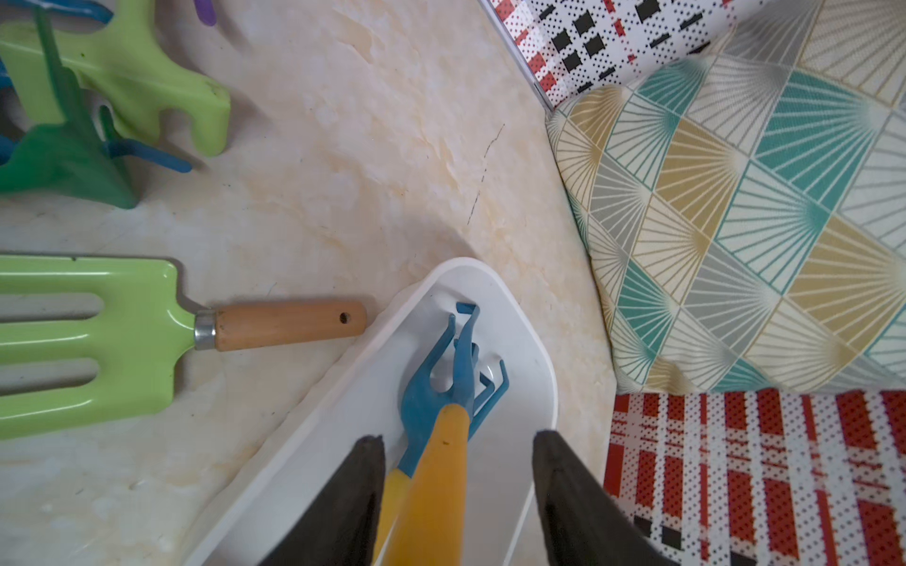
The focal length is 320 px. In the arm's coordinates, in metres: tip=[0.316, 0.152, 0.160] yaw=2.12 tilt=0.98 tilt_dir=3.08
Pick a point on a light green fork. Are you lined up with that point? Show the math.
Light green fork: at (98, 337)
Spot straight below the gripper: (309, 413)
Gap right in the image ≈ -0.100 m
Gap up in the image ≈ 0.036 m
Image right, in the arm's axes = (cos(yaw), sin(yaw)) = (cos(2.12), sin(2.12)) = (-0.522, 0.853)
Image up, in the arm's axes = (-sin(yaw), cos(yaw)) = (-0.853, -0.522)
Move = gap right × image right + gap up × image up = -0.100 × (-0.522, 0.853) + 0.036 × (-0.853, -0.522) = (0.021, -0.104) m
Goal = tip + move = (0.316, 0.152) + (0.021, -0.104) = (0.337, 0.048) m
Length of the move = √(0.021² + (-0.104)²) = 0.106 m
Lined up (within 0.02 m)? 0.106 ≥ 0.02, so no
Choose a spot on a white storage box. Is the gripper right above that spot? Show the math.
White storage box: at (490, 282)
Spot straight below the gripper: (309, 413)
Gap right in the image ≈ 0.098 m
Gap up in the image ≈ 0.087 m
Image right, in the arm's axes = (cos(yaw), sin(yaw)) = (cos(2.12), sin(2.12)) = (-0.522, 0.853)
Image up, in the arm's axes = (-sin(yaw), cos(yaw)) = (-0.853, -0.522)
Move = gap right × image right + gap up × image up = 0.098 × (-0.522, 0.853) + 0.087 × (-0.853, -0.522) = (-0.125, 0.038) m
Goal = tip + move = (0.316, 0.152) + (-0.125, 0.038) = (0.191, 0.190) m
Length of the move = √((-0.125)² + 0.038²) = 0.131 m
Lined up (within 0.02 m)? 0.131 ≥ 0.02, so no
